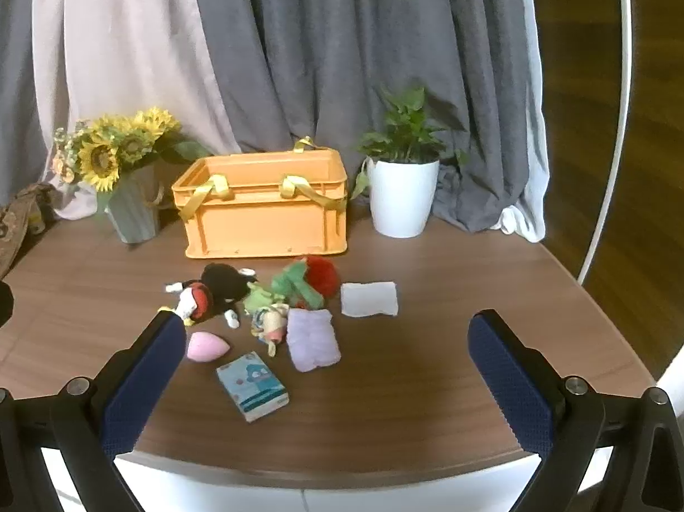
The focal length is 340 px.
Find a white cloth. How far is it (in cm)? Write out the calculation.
Pixel: (370, 299)
Opposite edges: (340, 300), (398, 299)
Size in pixels = sqrt((398 - 340)^2 + (300 - 299)^2) = 58 px
Physical size: about 8.3 cm
Depth = focal length * physical size / size in pixels = 340 * 8.3 / 58 = 48.7 cm
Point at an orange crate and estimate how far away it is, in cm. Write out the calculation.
Pixel: (265, 207)
Opposite edges: (178, 211), (347, 200)
Size in pixels = sqrt((347 - 178)^2 + (211 - 200)^2) = 169 px
Physical size: about 27.9 cm
Depth = focal length * physical size / size in pixels = 340 * 27.9 / 169 = 56.1 cm
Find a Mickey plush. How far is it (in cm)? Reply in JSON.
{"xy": [215, 291], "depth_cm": 44.3}
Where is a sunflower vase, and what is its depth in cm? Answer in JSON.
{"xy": [125, 185], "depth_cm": 56.8}
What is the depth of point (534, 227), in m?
0.607
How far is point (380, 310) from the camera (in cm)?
45.8
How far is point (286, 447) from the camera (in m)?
0.276
